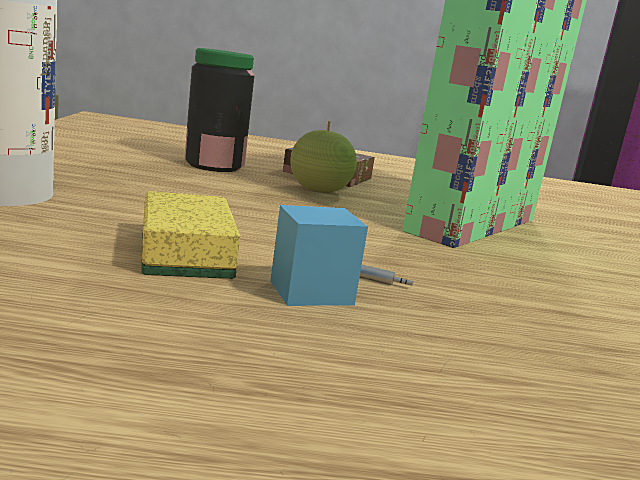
Question: If you measured from the camera, would the plug near column 381, row 276 or the jar near column 219, row 110 be closer?
Answer: the plug

Question: So how far away from us is the surface at column 139, row 231 in this picture, in m?
Answer: 0.493 m

Question: the block near column 318, row 256 vs the surface at column 69, row 19, which is further away
Answer: the surface at column 69, row 19

